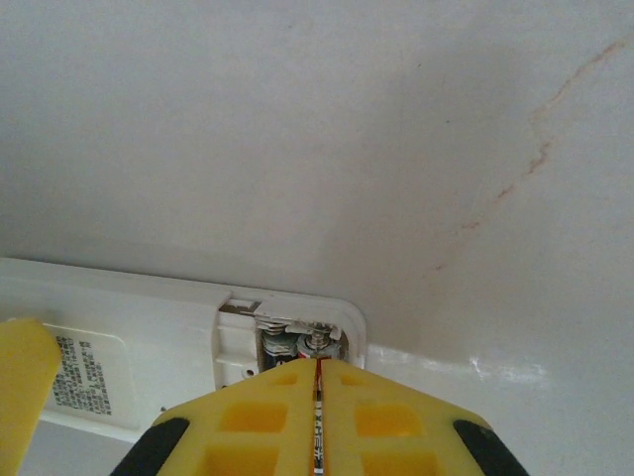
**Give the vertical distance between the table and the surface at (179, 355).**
about 1.7 cm

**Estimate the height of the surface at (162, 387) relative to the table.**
about 1.8 cm

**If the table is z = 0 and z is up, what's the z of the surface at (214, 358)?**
about 1.6 cm

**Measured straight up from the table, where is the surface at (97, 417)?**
about 1.8 cm

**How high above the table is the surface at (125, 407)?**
about 1.8 cm

